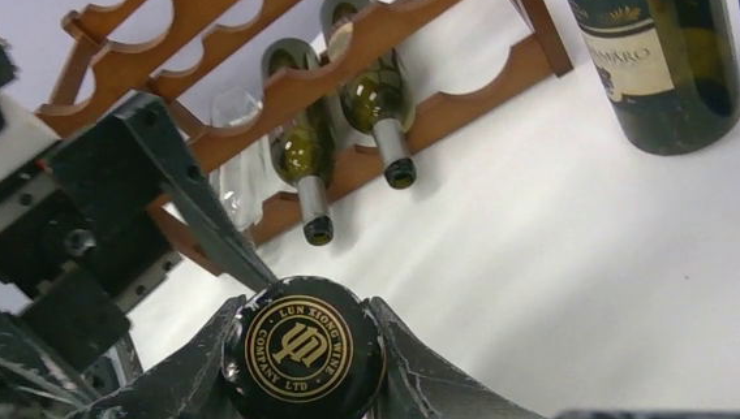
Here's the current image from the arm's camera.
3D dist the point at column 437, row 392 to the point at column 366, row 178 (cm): 49.7
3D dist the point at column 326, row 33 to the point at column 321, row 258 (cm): 27.3
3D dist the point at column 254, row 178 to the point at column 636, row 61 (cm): 43.9
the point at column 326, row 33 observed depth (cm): 66.2
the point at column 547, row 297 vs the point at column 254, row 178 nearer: point at column 547, row 297
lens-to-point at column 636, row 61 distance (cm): 35.6
